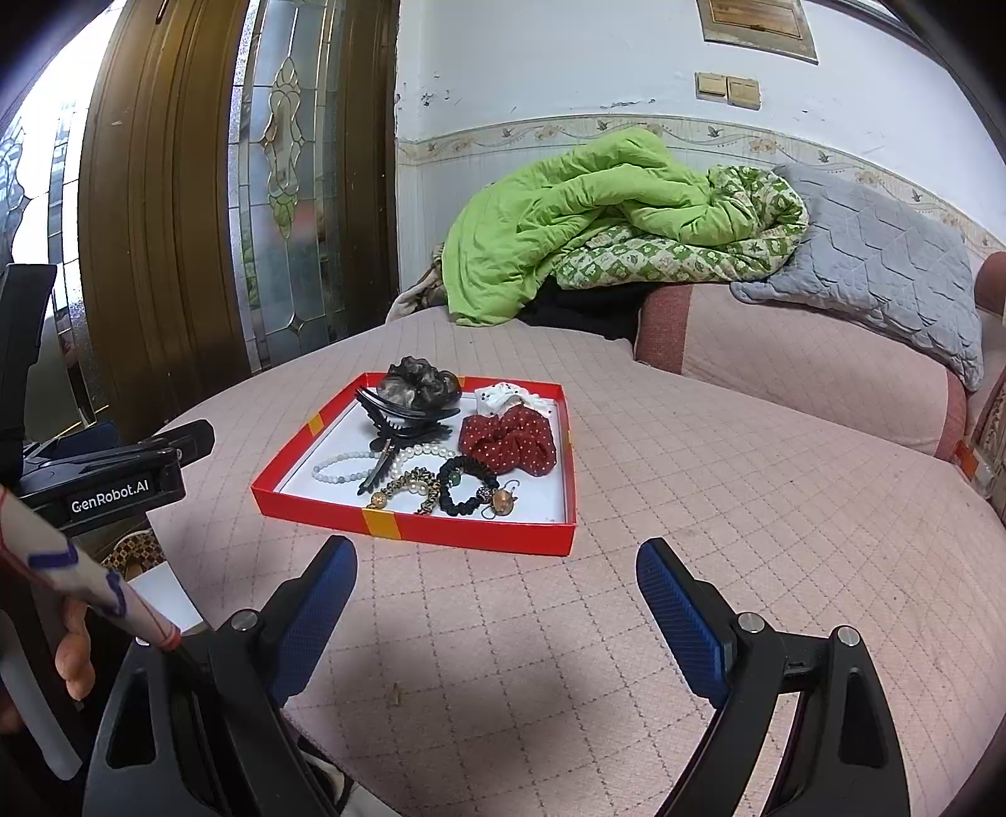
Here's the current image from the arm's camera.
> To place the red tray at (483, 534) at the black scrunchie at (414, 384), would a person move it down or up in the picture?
up
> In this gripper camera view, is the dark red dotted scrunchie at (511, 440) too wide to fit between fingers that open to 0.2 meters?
No.
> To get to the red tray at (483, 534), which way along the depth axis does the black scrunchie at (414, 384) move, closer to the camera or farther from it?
closer
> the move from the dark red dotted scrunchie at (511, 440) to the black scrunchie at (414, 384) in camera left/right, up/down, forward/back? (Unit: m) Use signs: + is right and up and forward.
-0.105, 0.061, 0.090
